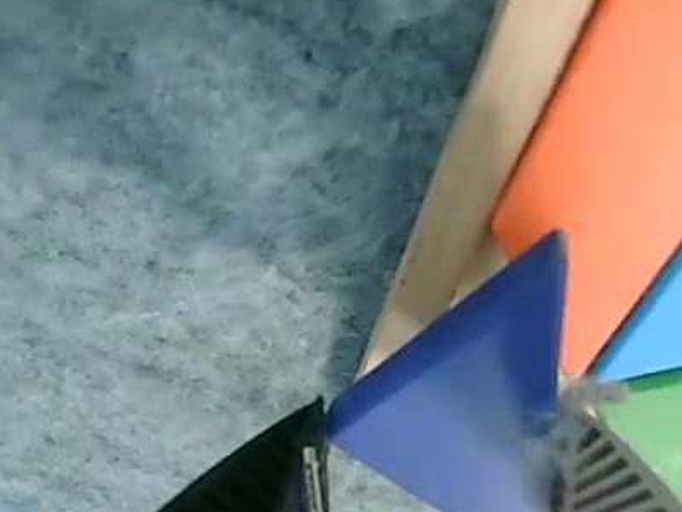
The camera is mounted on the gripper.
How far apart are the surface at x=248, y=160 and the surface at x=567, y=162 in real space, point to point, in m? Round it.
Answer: 0.05 m
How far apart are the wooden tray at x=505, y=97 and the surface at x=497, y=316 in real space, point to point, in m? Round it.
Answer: 0.03 m
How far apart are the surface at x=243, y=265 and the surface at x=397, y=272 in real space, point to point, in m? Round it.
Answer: 0.03 m
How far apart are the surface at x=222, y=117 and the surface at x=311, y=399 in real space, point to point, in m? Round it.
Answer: 0.06 m
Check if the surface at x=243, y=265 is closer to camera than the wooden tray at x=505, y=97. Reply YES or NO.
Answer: NO
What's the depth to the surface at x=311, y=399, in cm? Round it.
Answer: 16 cm
